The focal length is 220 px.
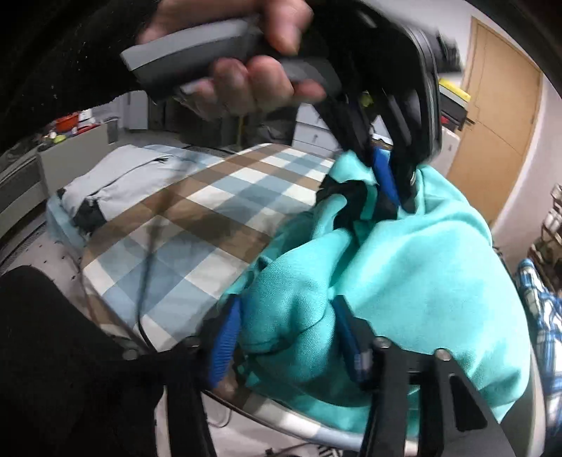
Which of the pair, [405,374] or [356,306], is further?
[356,306]

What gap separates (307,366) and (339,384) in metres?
0.019

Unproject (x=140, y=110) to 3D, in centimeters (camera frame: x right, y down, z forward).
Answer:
(-179.6, -162.1, 184.8)

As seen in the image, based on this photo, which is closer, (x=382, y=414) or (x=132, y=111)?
(x=382, y=414)

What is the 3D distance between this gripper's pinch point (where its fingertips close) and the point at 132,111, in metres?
3.157

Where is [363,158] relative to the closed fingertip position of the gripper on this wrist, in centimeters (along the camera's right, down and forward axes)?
(5.5, -9.7, 1.3)

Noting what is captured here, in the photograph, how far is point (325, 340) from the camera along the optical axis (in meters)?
0.093

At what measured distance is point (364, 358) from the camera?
0.071 m

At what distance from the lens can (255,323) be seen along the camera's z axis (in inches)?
4.28

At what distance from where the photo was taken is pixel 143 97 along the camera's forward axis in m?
1.737

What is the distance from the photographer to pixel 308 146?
1.396 meters

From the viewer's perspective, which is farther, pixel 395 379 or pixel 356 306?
pixel 356 306

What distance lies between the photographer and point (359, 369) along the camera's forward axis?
2.68 inches

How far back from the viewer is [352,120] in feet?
0.395

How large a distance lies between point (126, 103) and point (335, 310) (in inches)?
129.87

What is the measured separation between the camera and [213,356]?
0.075 metres

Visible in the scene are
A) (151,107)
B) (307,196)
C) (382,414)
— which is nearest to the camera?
(382,414)

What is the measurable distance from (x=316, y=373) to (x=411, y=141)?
5.47 inches

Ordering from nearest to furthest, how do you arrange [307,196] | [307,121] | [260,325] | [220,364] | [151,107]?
[220,364]
[260,325]
[307,196]
[307,121]
[151,107]

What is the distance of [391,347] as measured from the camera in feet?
0.238

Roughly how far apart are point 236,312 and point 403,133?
140 mm

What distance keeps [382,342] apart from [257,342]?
0.065 meters

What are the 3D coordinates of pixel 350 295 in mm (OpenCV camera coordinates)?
(38, 32, 122)

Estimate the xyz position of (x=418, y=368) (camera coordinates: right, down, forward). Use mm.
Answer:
(52, 50, 62)

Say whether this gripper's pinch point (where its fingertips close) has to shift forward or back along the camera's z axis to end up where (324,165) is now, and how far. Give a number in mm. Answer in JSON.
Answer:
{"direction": "forward", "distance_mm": 292}

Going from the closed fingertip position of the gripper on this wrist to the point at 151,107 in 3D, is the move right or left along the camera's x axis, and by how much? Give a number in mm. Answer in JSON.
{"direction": "left", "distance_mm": 1581}
